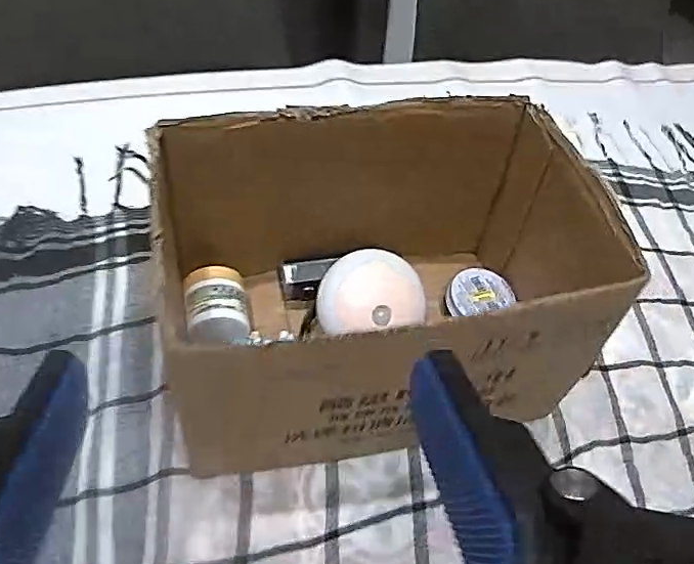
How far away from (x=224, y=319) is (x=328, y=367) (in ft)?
0.382

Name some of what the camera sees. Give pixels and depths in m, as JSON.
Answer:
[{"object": "cardboard box", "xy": [359, 397], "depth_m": 0.302}]

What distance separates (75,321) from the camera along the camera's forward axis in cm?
41.0

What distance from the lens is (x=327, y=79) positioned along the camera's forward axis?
61.7 centimetres

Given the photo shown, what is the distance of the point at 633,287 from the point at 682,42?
2.644 meters

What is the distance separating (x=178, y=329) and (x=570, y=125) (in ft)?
1.623

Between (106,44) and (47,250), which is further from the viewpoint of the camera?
(106,44)

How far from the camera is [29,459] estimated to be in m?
0.091

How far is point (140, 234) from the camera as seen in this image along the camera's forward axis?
18.35 inches

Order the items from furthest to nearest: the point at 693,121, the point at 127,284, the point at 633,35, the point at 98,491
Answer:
the point at 633,35 → the point at 693,121 → the point at 127,284 → the point at 98,491

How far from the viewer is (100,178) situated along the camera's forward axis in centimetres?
50.0

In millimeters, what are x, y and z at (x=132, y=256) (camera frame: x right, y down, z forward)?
(-160, -17, 452)

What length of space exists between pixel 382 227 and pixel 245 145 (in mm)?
123

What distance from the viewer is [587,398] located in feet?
1.361

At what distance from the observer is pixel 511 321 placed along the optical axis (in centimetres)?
27.7

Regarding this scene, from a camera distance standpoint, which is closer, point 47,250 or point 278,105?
point 47,250

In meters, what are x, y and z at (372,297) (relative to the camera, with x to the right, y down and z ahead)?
(0.015, 0.010, 0.385)

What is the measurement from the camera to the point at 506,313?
270mm
